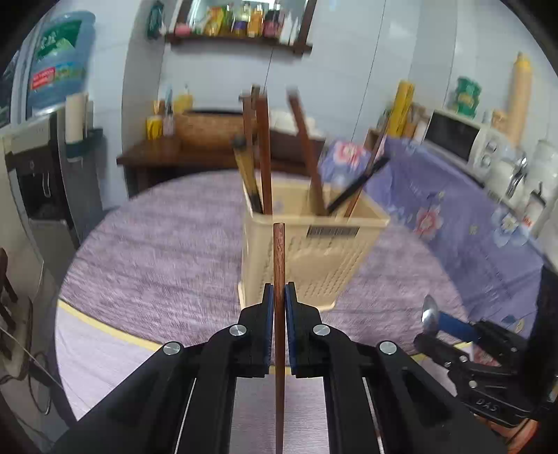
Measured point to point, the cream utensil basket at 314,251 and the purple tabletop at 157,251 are two hundred fifty-seven millimetres apart.
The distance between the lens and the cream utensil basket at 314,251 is two hundred one millimetres.
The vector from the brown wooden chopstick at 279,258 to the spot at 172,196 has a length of four hundred twenty-one millimetres.
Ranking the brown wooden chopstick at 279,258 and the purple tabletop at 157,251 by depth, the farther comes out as the purple tabletop.
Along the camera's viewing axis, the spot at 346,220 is one hundred eighty-four millimetres out.
